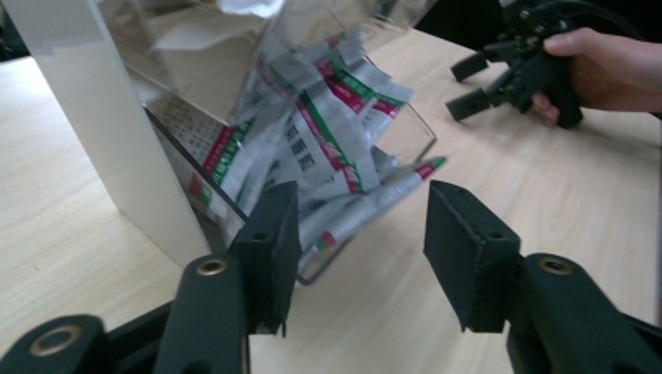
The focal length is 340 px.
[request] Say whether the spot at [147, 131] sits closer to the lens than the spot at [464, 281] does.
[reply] No
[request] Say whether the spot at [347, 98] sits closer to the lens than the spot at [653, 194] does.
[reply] Yes
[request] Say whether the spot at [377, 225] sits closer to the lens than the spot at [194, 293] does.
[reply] No
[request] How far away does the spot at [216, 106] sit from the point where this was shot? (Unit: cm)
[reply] Approximately 10.1 centimeters
